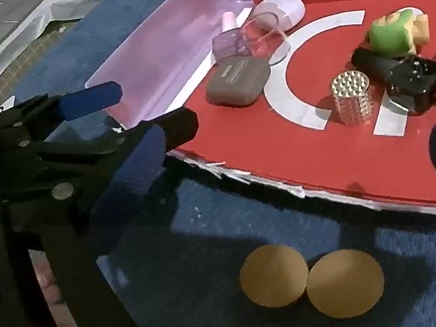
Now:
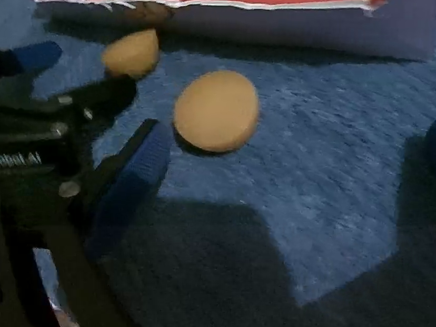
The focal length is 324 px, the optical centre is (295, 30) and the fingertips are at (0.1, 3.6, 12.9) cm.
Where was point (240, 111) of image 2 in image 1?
[367, 291]
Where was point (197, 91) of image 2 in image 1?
[325, 273]
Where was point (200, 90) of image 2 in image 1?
[329, 272]
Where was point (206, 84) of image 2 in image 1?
[335, 266]
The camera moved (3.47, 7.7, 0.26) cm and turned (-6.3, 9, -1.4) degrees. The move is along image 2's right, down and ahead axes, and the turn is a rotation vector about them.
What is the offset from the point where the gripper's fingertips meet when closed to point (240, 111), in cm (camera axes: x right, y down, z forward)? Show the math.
Match in image 1: (367, 291)
Lens distortion: too large to triangulate
Depth ≈ 12.6 cm
Right of the camera ≈ -2.2 cm
Down from the camera ≈ 3.3 cm
From the fingertips = (right, down, depth) - fingertips = (-2.2, 3.3, 12.6) - (0.1, 3.6, 12.9) = (-2.3, -0.3, -0.3) cm
Would closing now pinch that exact spot? maybe
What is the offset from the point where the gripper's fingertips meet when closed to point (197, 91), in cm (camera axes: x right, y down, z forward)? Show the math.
Match in image 1: (325, 273)
Lens distortion: too large to triangulate
Depth ≈ 13.4 cm
Right of the camera ≈ -4.3 cm
Down from the camera ≈ 2.6 cm
From the fingertips = (right, down, depth) - fingertips = (-4.3, 2.6, 13.4) - (0.1, 3.6, 12.9) = (-4.4, -1.0, 0.5) cm
Would closing now pinch that exact spot? maybe
